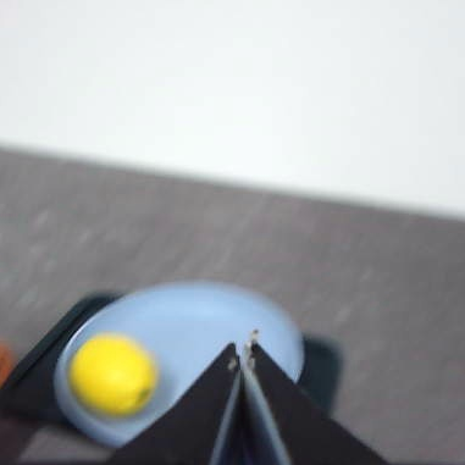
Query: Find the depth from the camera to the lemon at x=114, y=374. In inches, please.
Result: about 16.0 in
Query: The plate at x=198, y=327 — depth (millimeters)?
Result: about 520 mm
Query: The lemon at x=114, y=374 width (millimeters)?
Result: about 68 mm
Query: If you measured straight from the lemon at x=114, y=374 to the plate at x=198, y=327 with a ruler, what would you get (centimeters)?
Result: about 12.7 cm
